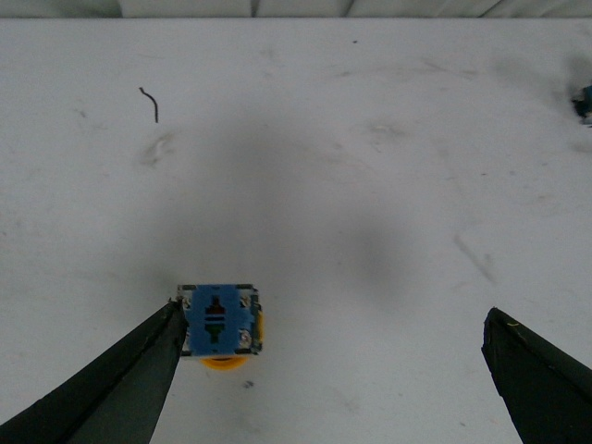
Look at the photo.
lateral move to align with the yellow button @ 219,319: 4.1 centimeters to the left
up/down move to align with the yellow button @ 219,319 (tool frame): 4.0 centimeters down
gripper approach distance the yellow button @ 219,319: 3.5 centimeters
